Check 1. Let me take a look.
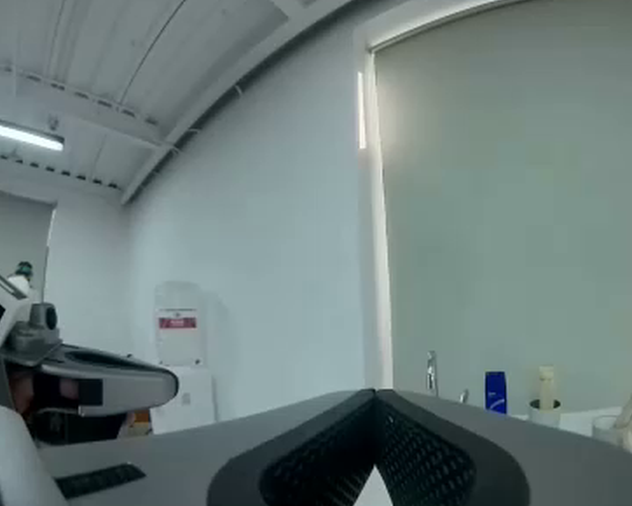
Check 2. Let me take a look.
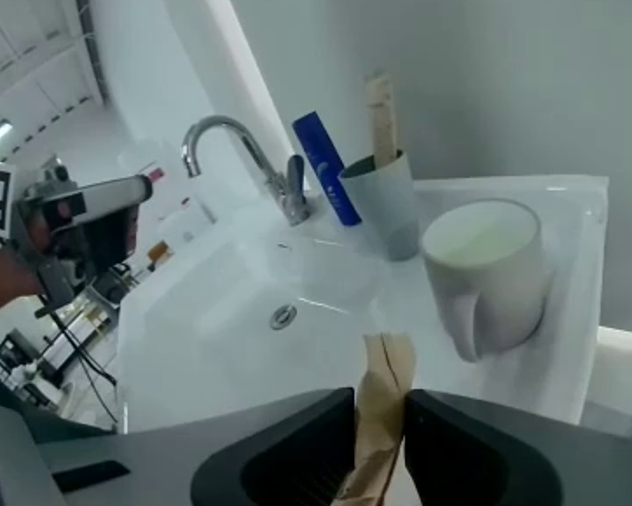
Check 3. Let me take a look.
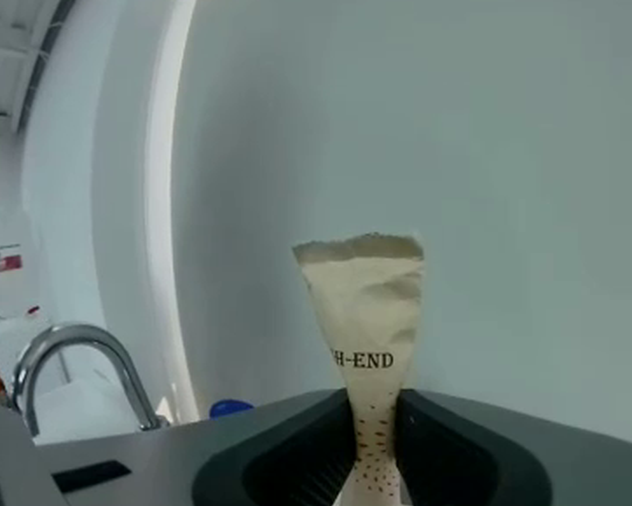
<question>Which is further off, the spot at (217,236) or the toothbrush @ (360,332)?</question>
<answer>The spot at (217,236)</answer>
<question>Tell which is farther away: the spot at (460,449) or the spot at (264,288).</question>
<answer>The spot at (264,288)</answer>
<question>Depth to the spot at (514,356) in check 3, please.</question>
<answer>Approximately 239 mm</answer>
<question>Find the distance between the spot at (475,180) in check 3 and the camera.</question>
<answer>Approximately 248 mm</answer>
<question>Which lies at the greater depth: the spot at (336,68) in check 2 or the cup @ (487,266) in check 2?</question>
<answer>The spot at (336,68) in check 2</answer>
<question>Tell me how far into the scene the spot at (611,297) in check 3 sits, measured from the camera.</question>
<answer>Approximately 172 mm</answer>
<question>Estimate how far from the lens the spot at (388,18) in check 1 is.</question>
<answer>Approximately 996 mm</answer>
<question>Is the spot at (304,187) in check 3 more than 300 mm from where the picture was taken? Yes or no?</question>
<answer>Yes</answer>
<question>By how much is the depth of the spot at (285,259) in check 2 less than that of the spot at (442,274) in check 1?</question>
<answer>239 mm</answer>
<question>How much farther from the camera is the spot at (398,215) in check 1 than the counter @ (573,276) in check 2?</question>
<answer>813 mm</answer>
